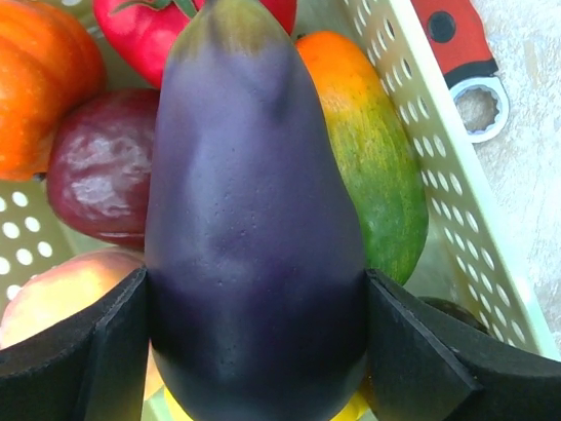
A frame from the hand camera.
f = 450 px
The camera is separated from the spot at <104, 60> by 8.7 in.
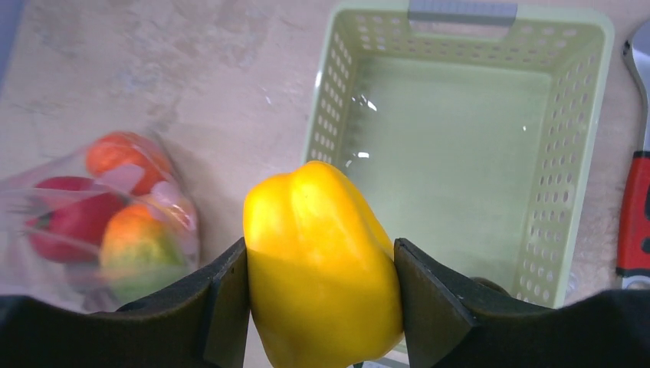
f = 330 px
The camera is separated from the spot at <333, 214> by 4.9 in.
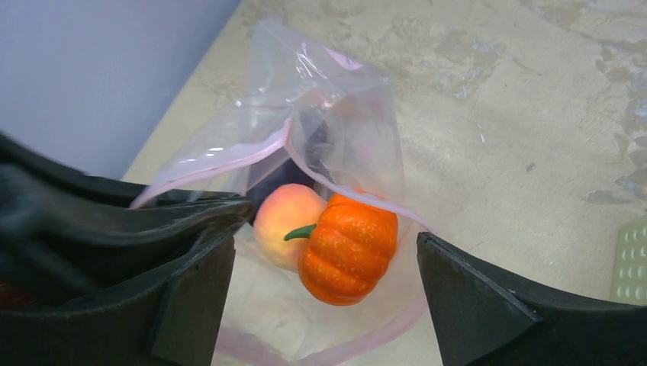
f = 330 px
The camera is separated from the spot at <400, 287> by 13.0 in.
